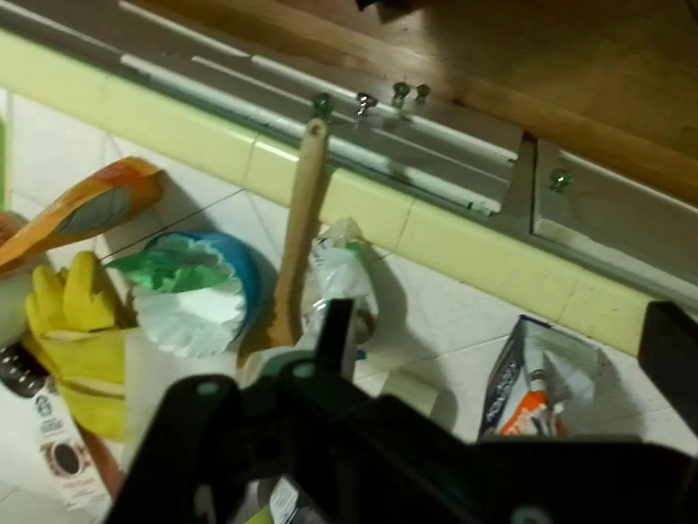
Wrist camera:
Looking through the camera, the spot at <690, 477> is about 7 centimeters away.
In this photo, of the spot at <193, 461> and the spot at <310, 359>, the one closer to the camera is the spot at <193, 461>.
Judging by eye, the spot at <261, 438> is 12 centimeters from the camera.
The spot at <169, 413> is at a depth of 10 centimeters.
The spot at <459, 447> lies at roughly 8 centimeters from the camera.
